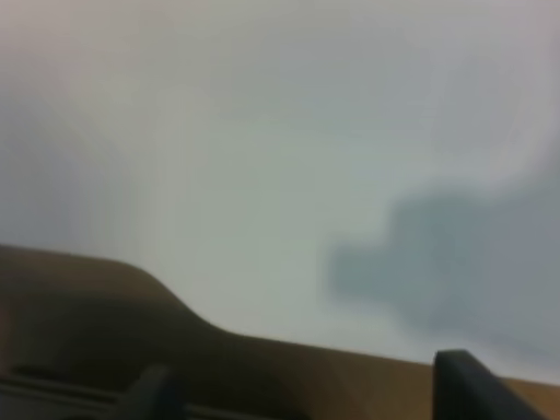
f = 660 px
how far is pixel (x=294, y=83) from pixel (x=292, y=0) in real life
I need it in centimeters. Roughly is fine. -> 4 centimeters
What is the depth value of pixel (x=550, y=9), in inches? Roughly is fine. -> 12 inches
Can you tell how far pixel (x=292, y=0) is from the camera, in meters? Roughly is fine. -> 0.31 meters
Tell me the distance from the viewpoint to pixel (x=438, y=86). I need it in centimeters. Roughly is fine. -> 30 centimeters
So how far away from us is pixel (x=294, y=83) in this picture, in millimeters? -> 311 millimeters
